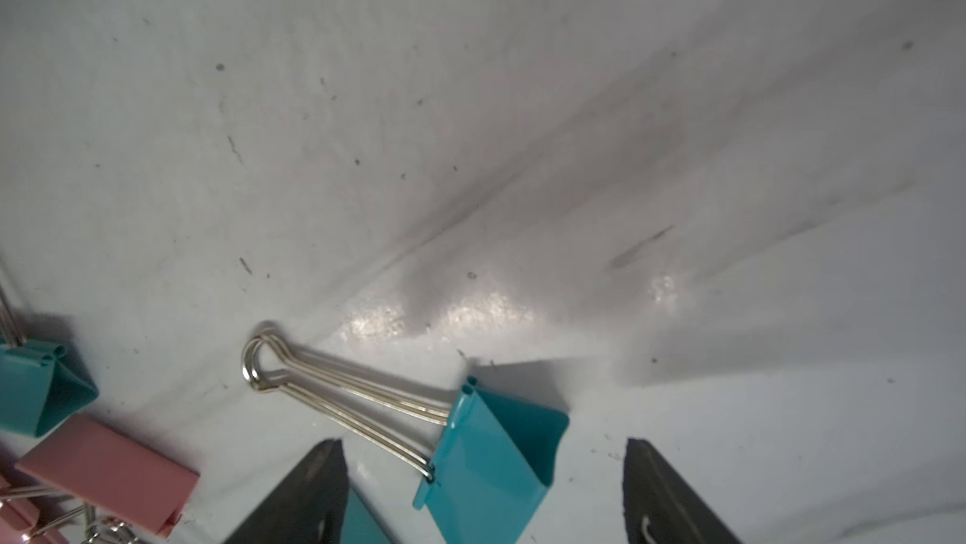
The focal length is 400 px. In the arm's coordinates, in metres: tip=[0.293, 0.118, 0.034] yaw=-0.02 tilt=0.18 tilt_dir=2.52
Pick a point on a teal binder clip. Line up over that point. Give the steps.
Teal binder clip: pixel (494, 476)
Where the gripper would land: (492, 429)
Gap right in the picture ≈ 0.001 m
Gap up in the picture ≈ -0.012 m
Picture right, in the arm's axes = (cos(yaw), sin(yaw)) = (cos(-0.02), sin(-0.02)) = (1.000, -0.020)
Picture up, in the arm's axes = (-sin(yaw), cos(yaw)) = (0.020, 1.000)
Move = gap right × picture right + gap up × picture up = 0.001 × (1.000, -0.020) + (-0.012) × (0.020, 1.000) = (0.001, -0.012) m
Target = tip + move = (0.293, 0.118) + (0.001, -0.012) = (0.294, 0.106) m
Distance to move = √(0.001² + (-0.012)²) = 0.012 m
Lined up to begin with (within 0.02 m)? 0.012 < 0.02, so yes
